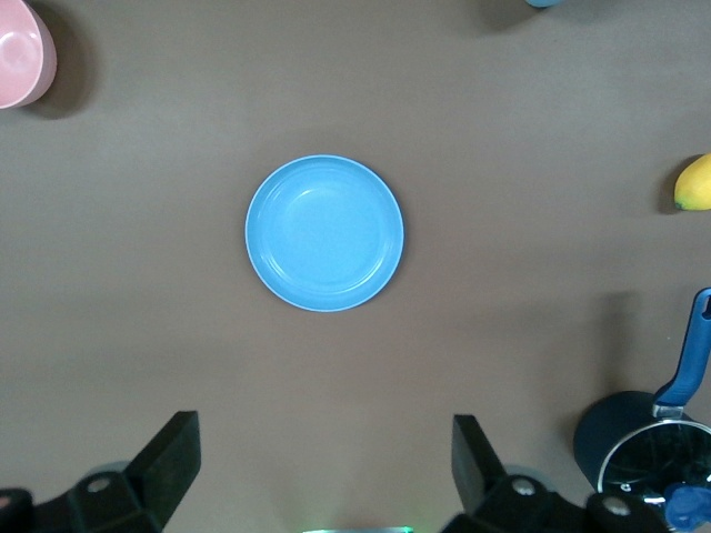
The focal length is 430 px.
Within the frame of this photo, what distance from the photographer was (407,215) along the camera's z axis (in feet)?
1.82

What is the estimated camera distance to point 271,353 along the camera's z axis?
60.3 cm

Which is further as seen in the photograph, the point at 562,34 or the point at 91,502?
the point at 562,34

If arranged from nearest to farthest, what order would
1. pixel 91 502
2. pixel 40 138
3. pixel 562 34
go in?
pixel 91 502
pixel 562 34
pixel 40 138

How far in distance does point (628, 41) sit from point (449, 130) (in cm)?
23.0

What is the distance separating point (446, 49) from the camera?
509mm

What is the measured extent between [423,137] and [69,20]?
1.477 feet

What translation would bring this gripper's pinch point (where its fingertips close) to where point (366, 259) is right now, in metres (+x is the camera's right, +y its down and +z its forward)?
(0.021, -0.071, 0.399)

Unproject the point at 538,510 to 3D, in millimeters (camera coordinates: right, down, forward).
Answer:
(41, 55, 97)

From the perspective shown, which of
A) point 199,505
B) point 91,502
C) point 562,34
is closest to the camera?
point 91,502

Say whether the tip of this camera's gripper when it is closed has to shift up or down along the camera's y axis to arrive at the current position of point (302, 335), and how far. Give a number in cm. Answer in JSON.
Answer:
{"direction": "down", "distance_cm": 3.4}

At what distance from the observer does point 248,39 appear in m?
0.51

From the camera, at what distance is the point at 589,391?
0.60 m

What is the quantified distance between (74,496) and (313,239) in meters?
0.47

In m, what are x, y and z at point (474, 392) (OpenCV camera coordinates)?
(0.165, 0.176, 0.608)

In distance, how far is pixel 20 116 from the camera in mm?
538

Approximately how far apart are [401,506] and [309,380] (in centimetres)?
25.2

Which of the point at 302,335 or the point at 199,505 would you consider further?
the point at 199,505

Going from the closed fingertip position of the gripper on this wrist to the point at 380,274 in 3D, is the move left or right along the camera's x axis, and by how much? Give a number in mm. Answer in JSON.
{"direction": "right", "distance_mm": 40}

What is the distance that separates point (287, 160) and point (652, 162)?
0.46 meters

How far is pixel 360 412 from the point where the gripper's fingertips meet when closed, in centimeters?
48.0

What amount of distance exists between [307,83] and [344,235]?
0.19m

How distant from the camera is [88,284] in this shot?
1.923 ft

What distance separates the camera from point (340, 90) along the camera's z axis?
0.52m

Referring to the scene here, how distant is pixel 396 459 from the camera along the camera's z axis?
2.087 feet

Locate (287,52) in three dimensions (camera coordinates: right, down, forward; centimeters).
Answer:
(-8.6, -26.0, 51.4)
